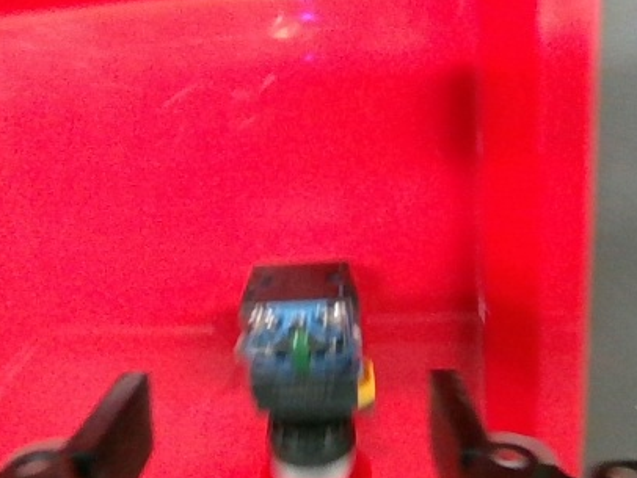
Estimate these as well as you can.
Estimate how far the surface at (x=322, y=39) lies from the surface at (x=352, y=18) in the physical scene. 1.1 cm
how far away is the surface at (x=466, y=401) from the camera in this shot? 13.9 cm
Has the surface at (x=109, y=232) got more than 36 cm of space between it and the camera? no
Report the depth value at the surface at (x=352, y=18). 17.4 cm
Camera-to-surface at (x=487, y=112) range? 18.1 cm
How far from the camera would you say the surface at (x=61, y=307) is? 21.3 cm
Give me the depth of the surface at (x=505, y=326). 19.9 cm
